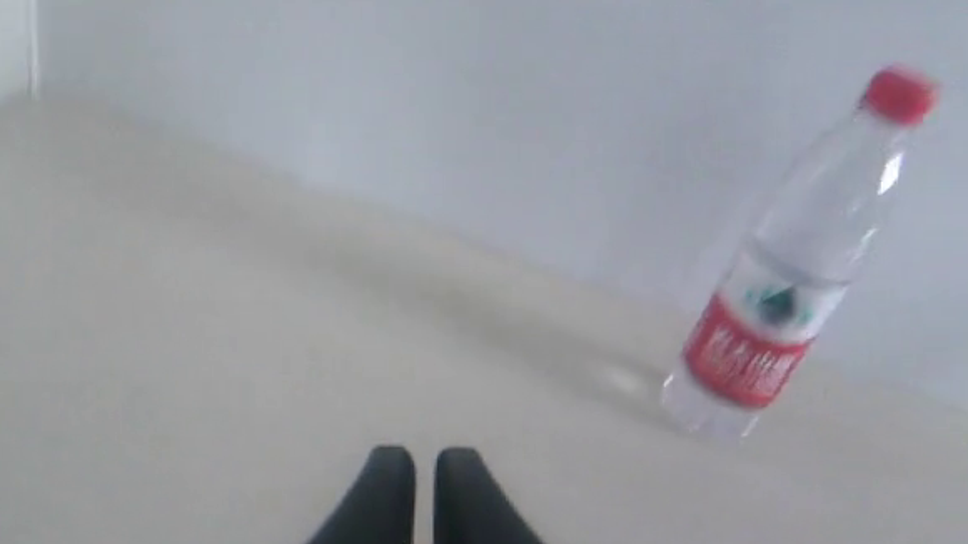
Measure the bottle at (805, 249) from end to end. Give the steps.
Physical size ≈ 24.9 cm
Edge pixels: (698, 430), (910, 72)
Size in the image = √((910 - 698)² + (430 - 72)²) = 416 px
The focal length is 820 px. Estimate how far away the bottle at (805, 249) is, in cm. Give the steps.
Depth = focal length × physical size / size in the image = 820 × 24.9 / 416 = 49.1 cm
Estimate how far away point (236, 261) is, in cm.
60.7
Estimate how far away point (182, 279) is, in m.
0.574
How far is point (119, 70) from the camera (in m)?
0.700
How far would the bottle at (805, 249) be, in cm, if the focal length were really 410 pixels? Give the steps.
Depth = focal length × physical size / size in the image = 410 × 24.9 / 416 = 24.5 cm
